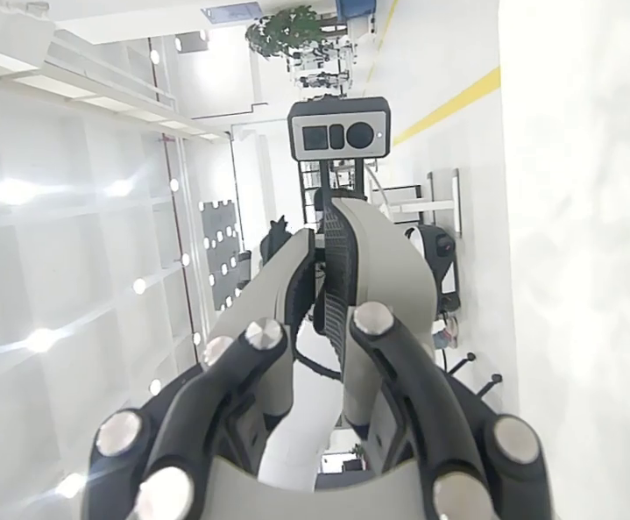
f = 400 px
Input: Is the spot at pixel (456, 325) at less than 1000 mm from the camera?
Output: No.
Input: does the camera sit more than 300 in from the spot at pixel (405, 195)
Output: No.
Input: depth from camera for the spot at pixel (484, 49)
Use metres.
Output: Around 1.968 m.
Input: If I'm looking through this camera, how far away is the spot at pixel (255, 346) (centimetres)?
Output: Around 8.5 cm.
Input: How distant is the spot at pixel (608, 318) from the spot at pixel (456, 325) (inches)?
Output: Around 116.4 in.
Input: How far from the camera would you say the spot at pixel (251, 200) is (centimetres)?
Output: Around 752.5 cm.
